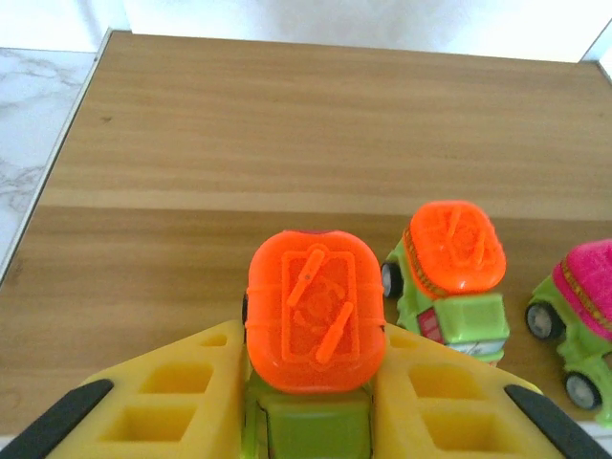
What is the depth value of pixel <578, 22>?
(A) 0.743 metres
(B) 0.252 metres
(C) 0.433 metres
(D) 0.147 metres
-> C
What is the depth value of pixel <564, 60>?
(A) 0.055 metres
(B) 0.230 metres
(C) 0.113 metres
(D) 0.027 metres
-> B
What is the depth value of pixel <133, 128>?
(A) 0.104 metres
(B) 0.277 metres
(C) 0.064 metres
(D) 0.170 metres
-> D
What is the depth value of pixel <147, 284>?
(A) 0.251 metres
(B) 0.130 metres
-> B
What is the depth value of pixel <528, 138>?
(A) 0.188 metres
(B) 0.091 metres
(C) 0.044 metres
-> A
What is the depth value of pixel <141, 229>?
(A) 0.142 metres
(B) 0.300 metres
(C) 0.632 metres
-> A
